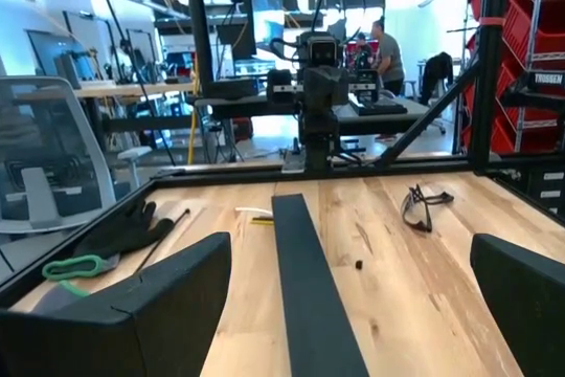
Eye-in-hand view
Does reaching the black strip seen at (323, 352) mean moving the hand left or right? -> Left.
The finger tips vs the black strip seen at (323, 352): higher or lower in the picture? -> Higher.
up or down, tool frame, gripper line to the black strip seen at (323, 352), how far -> Down by 5.3 inches.
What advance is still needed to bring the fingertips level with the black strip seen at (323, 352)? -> 3.6 inches.
